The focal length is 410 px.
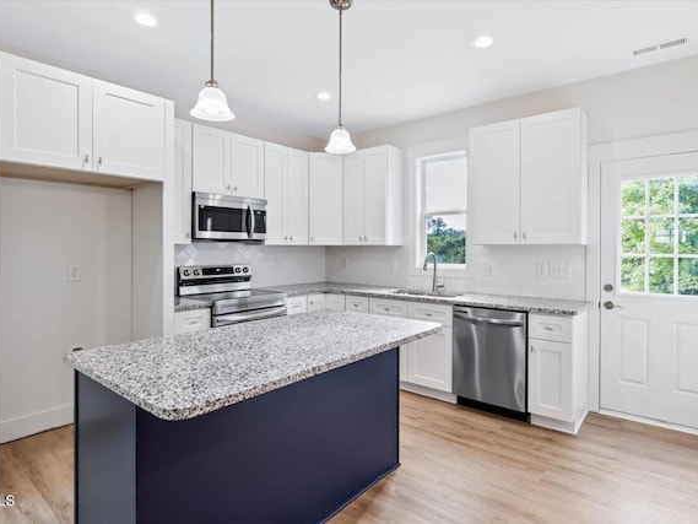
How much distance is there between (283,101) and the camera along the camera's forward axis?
12.6ft

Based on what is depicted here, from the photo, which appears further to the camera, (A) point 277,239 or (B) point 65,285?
(A) point 277,239

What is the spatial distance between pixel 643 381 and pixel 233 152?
3.87 meters

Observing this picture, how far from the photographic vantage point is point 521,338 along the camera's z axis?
3.05 meters

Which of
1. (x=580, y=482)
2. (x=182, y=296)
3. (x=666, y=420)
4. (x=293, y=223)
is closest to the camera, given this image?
(x=580, y=482)

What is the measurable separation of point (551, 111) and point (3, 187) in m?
4.15

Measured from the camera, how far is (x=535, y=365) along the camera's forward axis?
301 centimetres

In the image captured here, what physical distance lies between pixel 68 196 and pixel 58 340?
107cm

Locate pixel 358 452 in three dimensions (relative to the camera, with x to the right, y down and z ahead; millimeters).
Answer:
(54, 1010, 2171)

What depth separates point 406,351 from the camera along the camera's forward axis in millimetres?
3768

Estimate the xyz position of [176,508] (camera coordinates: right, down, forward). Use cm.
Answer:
(-58, 83, 140)

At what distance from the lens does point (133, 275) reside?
3.40m

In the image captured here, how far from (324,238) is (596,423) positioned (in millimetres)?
3005

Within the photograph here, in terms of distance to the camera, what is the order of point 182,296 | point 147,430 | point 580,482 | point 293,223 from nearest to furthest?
point 147,430 → point 580,482 → point 182,296 → point 293,223

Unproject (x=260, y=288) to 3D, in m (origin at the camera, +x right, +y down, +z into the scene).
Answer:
(-0.92, 0.28, 4.32)

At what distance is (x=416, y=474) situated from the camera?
2.41 m

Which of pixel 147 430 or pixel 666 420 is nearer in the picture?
pixel 147 430

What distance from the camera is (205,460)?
148cm

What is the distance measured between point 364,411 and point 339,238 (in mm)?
2610

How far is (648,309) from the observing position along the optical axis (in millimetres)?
2993

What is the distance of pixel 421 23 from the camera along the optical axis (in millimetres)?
2486

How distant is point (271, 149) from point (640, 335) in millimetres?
3599
